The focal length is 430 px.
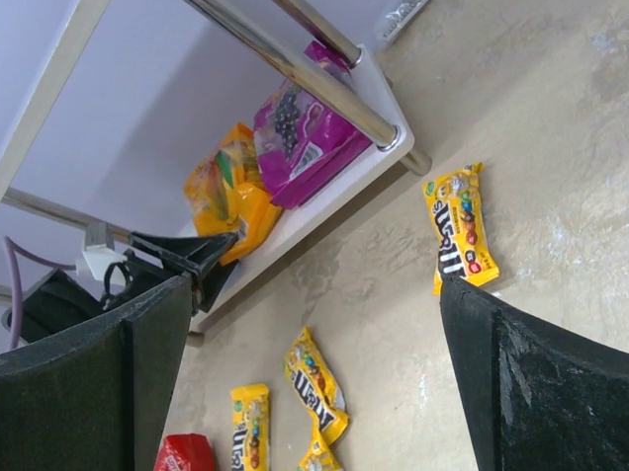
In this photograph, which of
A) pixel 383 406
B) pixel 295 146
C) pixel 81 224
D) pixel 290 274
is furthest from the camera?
pixel 81 224

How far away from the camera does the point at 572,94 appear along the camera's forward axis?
38.1 centimetres

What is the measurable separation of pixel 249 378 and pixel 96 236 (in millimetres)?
266

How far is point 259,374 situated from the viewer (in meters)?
0.564

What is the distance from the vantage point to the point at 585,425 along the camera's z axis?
6.7cm

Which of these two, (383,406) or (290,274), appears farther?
(290,274)

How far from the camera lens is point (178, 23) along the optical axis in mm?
602

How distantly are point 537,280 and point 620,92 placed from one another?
172 millimetres

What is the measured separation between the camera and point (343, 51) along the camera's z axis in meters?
0.521

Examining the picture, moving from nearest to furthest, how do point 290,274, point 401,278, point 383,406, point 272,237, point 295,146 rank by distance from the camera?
point 383,406, point 401,278, point 295,146, point 272,237, point 290,274

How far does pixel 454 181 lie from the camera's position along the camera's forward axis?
0.407 meters

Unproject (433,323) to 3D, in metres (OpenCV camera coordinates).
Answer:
(0.113, 0.083, 0.403)

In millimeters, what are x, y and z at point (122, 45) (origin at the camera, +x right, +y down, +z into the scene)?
(-273, -270, 613)

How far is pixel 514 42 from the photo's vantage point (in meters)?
0.447

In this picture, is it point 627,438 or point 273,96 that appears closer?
point 627,438

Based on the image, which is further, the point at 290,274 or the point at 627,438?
the point at 290,274

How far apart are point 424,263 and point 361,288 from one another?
84 mm

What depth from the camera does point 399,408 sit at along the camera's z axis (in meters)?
0.399

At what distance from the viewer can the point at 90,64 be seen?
0.625m

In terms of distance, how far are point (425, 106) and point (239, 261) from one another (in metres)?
0.304

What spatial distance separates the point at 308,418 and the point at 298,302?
0.470 feet

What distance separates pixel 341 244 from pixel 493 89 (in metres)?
0.242

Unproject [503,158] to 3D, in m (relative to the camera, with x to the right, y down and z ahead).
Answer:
(0.182, -0.074, 0.409)
